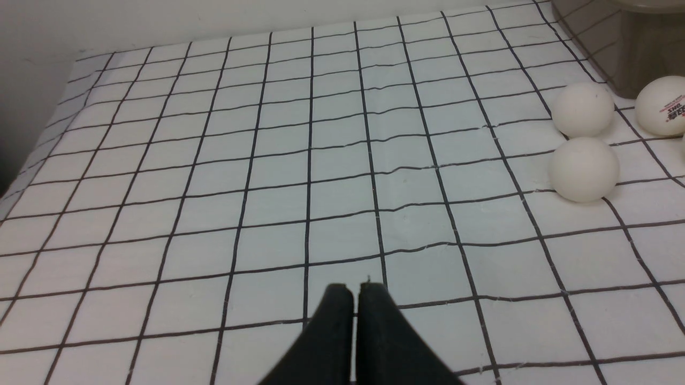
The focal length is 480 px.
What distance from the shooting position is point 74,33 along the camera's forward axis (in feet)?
1.670

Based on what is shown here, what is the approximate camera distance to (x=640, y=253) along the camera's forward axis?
256 mm

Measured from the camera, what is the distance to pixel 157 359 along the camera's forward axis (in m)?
0.249

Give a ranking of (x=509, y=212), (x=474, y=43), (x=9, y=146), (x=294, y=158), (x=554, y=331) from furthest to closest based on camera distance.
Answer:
(x=9, y=146) > (x=474, y=43) > (x=294, y=158) > (x=509, y=212) > (x=554, y=331)

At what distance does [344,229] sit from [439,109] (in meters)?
0.140

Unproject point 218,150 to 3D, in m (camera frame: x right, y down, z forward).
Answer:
(-0.098, -0.037, 0.376)

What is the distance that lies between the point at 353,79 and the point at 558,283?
25.4 cm

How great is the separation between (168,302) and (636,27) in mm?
339

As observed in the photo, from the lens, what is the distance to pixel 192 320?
10.39 inches

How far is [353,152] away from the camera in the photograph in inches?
13.87

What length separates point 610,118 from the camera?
1.041 feet

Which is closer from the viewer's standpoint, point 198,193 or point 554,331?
point 554,331

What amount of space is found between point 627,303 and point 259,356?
0.601 ft

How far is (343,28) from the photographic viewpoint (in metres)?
0.505

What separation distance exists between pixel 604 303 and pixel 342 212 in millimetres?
153

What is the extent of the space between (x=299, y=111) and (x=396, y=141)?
0.095 m

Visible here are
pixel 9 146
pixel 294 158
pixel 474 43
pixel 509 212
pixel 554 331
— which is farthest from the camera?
pixel 9 146

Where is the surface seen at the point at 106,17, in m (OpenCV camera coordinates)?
(-0.245, -0.186, 0.500)

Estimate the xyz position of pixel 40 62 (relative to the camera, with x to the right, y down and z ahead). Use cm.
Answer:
(-33.2, -14.9, 52.9)

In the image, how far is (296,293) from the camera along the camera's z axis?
268mm

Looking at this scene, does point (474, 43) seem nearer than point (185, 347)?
No

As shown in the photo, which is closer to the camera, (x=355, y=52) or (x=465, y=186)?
(x=465, y=186)

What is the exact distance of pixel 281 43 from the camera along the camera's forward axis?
1.629ft
